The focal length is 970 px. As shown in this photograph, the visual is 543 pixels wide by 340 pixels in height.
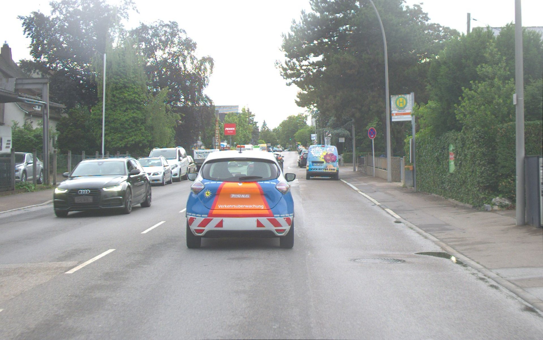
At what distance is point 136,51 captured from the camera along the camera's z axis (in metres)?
63.0

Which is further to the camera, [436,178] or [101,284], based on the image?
[436,178]

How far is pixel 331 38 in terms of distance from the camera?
57.3 metres

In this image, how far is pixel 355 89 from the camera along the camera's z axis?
177 ft

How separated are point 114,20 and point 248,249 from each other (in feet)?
220

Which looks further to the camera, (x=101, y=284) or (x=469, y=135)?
(x=469, y=135)

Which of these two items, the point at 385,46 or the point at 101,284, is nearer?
the point at 101,284

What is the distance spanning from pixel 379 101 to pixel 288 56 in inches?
272

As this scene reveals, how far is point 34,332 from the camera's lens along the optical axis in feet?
26.7

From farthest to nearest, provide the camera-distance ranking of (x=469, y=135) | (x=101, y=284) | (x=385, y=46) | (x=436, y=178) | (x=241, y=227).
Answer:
(x=385, y=46) > (x=436, y=178) > (x=469, y=135) > (x=241, y=227) > (x=101, y=284)

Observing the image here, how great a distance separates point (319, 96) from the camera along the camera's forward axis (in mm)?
53898

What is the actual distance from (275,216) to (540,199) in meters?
6.17

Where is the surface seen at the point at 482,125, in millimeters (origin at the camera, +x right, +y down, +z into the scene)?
(5187, -1000, 23602)

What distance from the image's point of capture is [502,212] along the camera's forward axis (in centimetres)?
2168

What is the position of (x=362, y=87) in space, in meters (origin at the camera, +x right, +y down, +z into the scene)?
(5.19, -4.42, 54.34)

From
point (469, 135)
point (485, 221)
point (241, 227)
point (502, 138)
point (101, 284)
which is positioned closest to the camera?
point (101, 284)

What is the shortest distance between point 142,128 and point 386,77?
17105mm

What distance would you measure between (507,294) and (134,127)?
52750 mm

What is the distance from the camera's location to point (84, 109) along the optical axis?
71.4 metres

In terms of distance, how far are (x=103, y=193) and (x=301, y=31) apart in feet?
112

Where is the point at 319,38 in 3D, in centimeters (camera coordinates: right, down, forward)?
(286, -737, 5616)

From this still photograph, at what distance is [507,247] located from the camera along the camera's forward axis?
15.1 metres

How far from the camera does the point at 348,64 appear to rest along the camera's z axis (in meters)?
53.0
